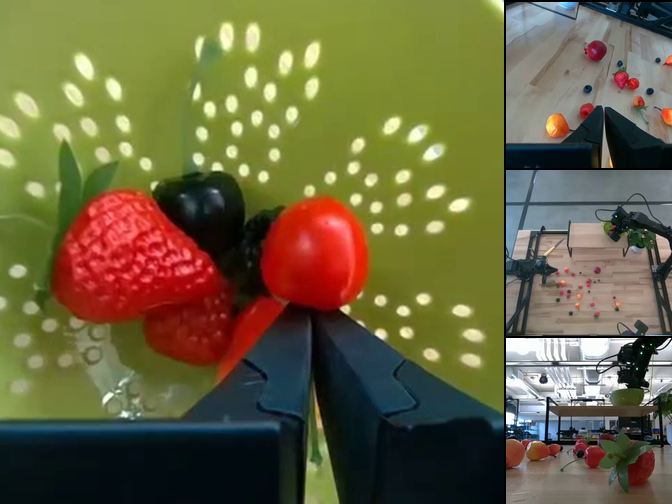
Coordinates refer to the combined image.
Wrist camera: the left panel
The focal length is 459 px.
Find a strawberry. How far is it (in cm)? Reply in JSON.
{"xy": [124, 259], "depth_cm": 9.9}
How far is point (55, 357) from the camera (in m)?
0.113
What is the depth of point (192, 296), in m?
0.109
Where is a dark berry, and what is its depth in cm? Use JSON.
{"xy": [203, 207], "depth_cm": 11.7}
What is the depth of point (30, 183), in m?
0.107
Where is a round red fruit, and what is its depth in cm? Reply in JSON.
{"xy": [313, 252], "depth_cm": 10.0}
